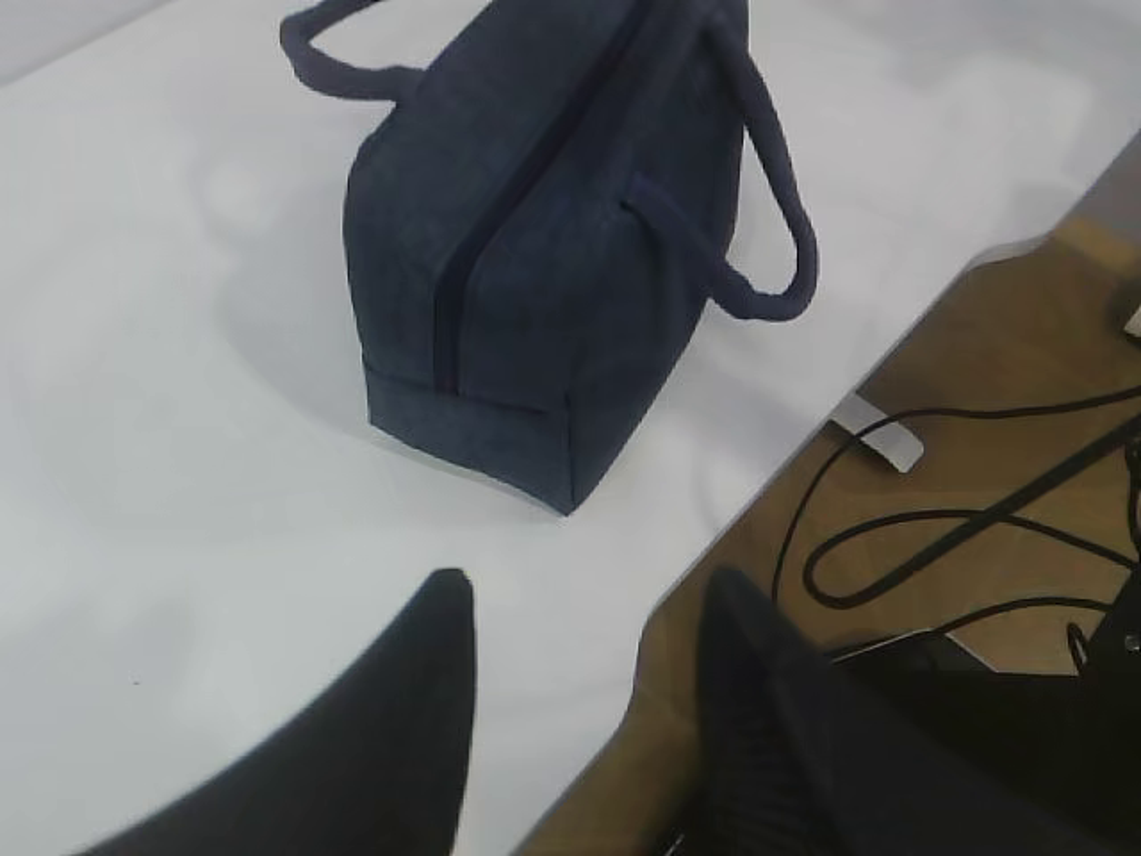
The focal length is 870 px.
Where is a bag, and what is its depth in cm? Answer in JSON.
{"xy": [541, 204], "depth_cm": 32.8}
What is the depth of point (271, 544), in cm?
44.5
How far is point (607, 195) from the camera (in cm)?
32.0
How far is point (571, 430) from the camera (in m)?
0.390
